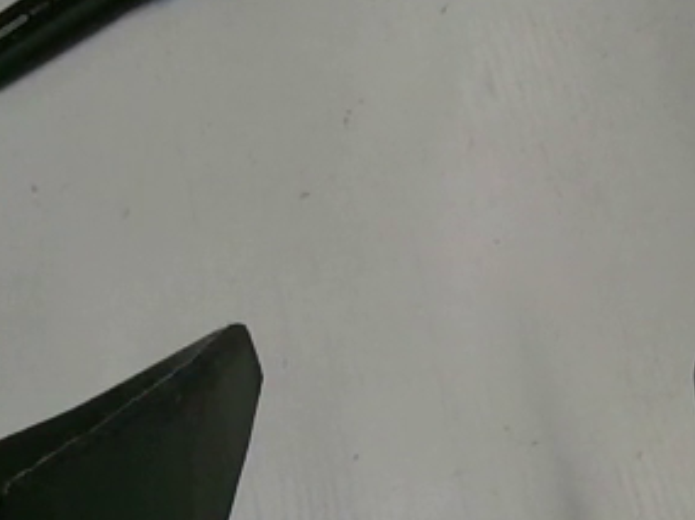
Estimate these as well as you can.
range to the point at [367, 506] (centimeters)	31.0
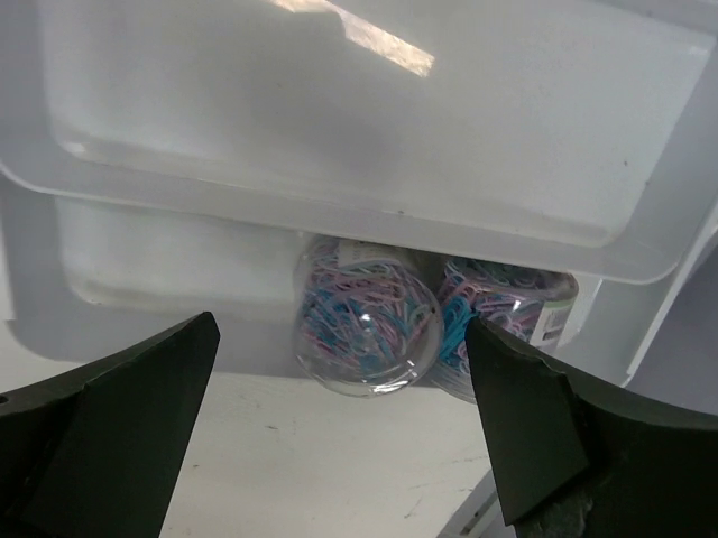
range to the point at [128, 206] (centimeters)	18.7
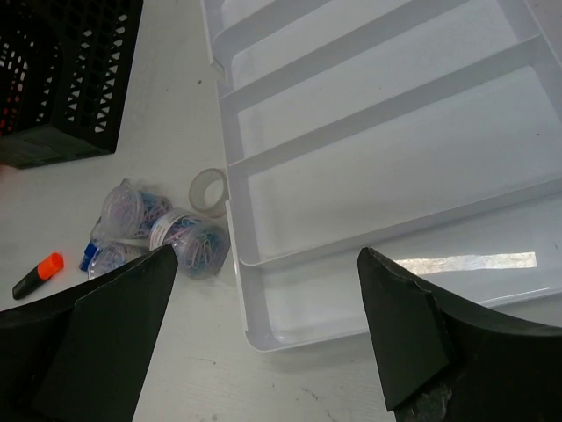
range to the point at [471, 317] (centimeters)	7.5
